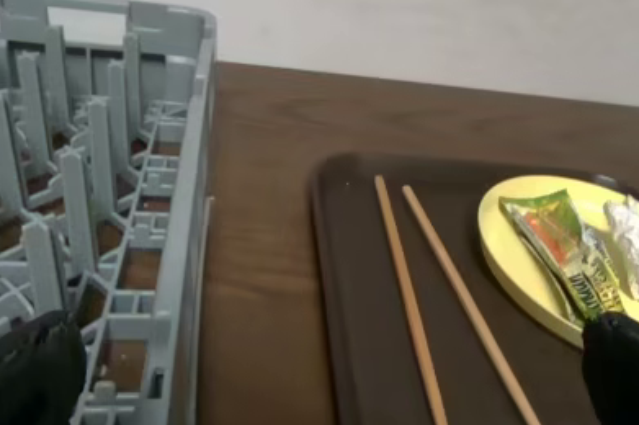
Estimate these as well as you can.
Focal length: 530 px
Cutting the print down the middle and keeping only the right piece, would you still have most of the thin wooden chopstick near (437, 246)?
yes
Which half of the frame is the worse place to drop a tool that must not touch the part of the dish rack near (8, 200), left or right?
left
If this photo were cropped to just its right half, would most of the dish rack near (8, 200) survive the crop?
no
